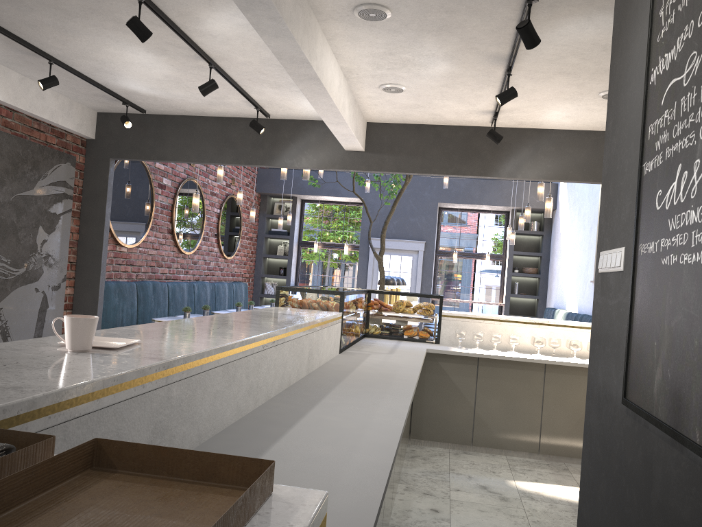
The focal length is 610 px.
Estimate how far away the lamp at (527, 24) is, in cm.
327.9
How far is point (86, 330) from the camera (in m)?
1.728
